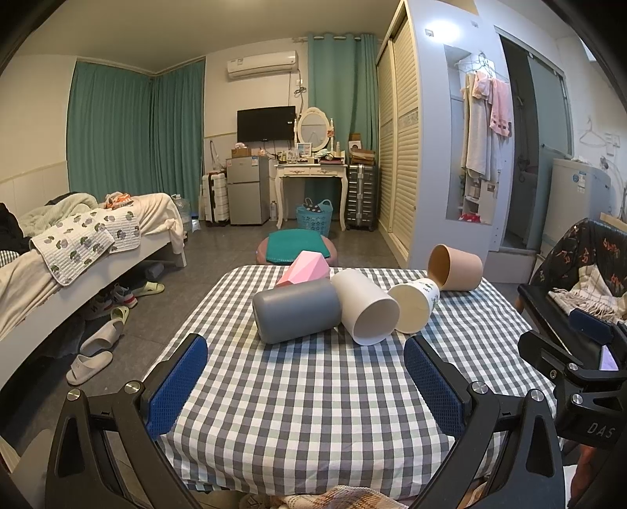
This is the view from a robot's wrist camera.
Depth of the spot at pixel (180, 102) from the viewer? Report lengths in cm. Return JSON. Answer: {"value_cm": 252.3}
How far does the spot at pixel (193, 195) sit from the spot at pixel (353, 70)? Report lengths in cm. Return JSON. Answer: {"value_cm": 272.6}
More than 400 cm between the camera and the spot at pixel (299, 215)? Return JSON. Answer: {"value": false}
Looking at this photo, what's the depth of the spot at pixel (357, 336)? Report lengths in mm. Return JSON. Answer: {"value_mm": 282}
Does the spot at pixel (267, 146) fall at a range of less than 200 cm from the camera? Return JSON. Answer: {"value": false}
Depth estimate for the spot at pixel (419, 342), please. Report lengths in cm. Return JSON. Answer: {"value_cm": 9.9}
